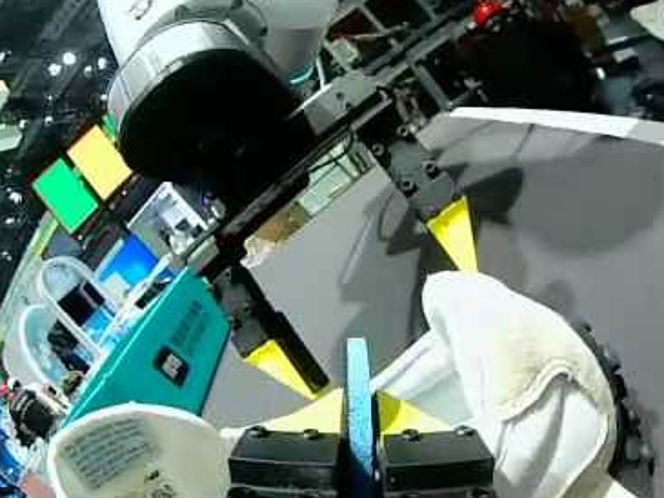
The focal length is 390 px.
The spot at (408, 4) further away than the spot at (146, 280)? Write 1 for yes and 0 for no.
Answer: 0
Tell me the distance between the spot at (111, 177) and the spot at (195, 31). In m, please.
Answer: Just about 7.37 m.
Tell me the distance from the camera to the spot at (555, 446). In m, please.
Answer: Looks like 0.08 m.
Is the spot at (195, 31) further away from the camera than the spot at (592, 8)? Write 1 for yes and 0 for no.
Answer: 0
Looking at this photo, what's the depth of the spot at (175, 82)? In m, please.
Answer: 0.12 m, roughly.
How far does the camera sit from the spot at (111, 177)? In m, please.
Answer: Its depth is about 6.18 m.
